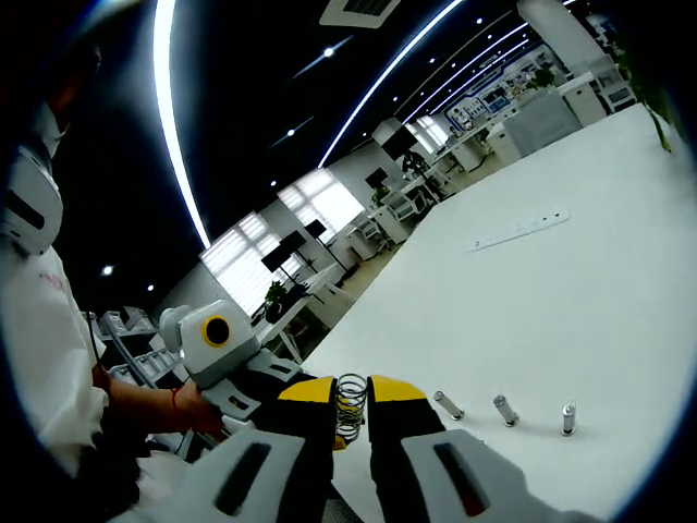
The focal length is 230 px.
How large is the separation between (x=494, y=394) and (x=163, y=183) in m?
3.478

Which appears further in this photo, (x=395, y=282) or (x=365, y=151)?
(x=365, y=151)

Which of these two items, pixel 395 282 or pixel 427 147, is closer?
pixel 395 282

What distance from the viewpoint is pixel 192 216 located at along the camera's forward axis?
265.4cm

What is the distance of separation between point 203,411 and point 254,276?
458.7 centimetres

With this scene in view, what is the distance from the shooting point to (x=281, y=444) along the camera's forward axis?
0.050 metres

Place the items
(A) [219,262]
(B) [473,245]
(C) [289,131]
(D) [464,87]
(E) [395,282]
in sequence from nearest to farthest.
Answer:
(B) [473,245], (E) [395,282], (C) [289,131], (A) [219,262], (D) [464,87]

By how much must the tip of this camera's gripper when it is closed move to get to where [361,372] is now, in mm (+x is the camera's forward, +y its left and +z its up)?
(345, -14, -163)

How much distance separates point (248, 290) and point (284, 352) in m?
2.481

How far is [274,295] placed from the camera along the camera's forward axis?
295.5cm

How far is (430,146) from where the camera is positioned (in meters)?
5.353

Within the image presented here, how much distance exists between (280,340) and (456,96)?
8.154 m

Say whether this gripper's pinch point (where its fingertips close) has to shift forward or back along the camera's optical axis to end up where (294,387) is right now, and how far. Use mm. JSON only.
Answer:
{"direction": "back", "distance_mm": 37}

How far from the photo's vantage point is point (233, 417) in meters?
0.126

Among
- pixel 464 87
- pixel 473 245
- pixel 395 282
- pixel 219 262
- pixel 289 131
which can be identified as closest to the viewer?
pixel 473 245

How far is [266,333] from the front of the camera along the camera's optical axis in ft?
6.574

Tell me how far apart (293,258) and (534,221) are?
4.780 meters

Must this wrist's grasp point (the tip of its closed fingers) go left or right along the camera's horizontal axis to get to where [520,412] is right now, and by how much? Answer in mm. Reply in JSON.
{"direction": "right", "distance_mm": 176}

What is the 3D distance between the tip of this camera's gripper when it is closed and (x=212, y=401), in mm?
128

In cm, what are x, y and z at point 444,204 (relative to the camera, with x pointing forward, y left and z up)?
(112.1, -49.1, 34.9)

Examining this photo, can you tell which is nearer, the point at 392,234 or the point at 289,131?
the point at 289,131

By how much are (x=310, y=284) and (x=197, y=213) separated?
2029 millimetres

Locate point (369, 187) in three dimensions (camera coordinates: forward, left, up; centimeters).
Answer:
(593.0, -46.1, 221.4)

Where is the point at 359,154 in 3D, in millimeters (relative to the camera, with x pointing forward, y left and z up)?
(6008, -208, 3321)

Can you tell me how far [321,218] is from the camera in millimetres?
5265

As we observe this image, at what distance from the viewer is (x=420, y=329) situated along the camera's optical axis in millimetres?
447

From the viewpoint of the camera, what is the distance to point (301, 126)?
3617 mm
